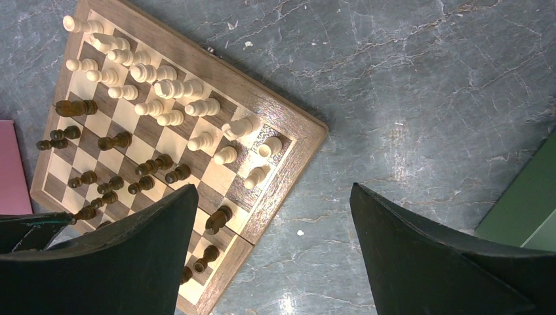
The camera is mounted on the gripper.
Report the depth value at the point at <43, 183>. I need it in mm. No need to be exact. 363 millimetres
Compared with the point at <414, 37>, is the point at <402, 245> closer to the camera? Reply YES or NO. YES
Depth reading at the point at <461, 37>? I need it in mm. No need to be exact. 230 millimetres
Along the viewing direction, how far away is the point at <553, 165>? I need it in mm. No need to be exact. 209 millimetres
So how far away from us is the point at <527, 26> in this picture? I need it in mm. No need to be exact. 218 millimetres
